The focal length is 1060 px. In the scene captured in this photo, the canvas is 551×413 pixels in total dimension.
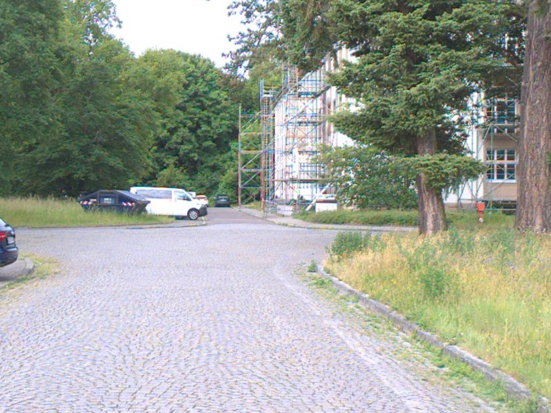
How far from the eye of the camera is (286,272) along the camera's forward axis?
77.1 feet

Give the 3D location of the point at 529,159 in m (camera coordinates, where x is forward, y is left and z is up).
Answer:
(27.22, -6.42, 1.14)

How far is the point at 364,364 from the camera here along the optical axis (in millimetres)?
10461

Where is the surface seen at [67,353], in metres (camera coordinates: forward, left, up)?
(10.21, 2.02, -1.36)

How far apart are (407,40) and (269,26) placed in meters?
5.60

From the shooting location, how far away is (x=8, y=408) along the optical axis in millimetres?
7435

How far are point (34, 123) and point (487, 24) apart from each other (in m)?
46.6

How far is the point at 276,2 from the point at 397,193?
26.5m

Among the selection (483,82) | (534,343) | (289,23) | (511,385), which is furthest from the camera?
(483,82)

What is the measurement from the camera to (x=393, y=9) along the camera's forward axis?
27900 mm

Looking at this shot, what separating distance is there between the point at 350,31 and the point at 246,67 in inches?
247

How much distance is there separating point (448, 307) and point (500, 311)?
5.87 ft

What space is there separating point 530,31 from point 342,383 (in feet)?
64.1

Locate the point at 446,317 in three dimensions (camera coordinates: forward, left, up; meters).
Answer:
(12.57, -2.00, -1.24)

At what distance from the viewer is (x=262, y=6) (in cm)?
3236

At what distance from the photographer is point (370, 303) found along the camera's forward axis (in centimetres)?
1623

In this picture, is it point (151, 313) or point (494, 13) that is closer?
point (151, 313)

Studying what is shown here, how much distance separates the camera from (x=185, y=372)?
9.29 meters

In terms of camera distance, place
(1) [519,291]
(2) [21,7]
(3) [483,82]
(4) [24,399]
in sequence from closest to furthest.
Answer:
(4) [24,399], (1) [519,291], (3) [483,82], (2) [21,7]

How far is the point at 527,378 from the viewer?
9.00m

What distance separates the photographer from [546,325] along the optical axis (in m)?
10.3

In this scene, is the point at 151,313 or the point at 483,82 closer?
the point at 151,313
